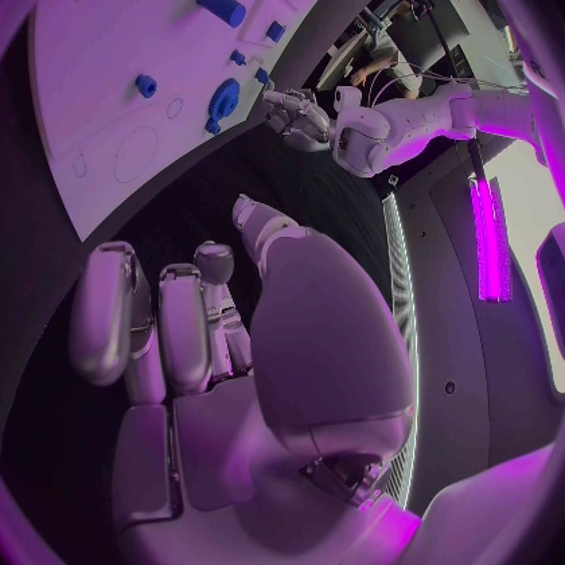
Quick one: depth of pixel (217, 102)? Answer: ~0.6 ft
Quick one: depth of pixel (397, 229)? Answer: ~6.6 ft
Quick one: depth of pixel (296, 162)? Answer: ~4.4 ft
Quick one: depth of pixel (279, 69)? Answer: ~0.9 ft
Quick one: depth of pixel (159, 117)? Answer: ~0.4 ft
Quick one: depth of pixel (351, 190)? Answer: ~6.1 ft
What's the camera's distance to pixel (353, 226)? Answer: ~5.3 ft
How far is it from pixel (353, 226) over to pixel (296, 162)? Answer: ~2.3 ft
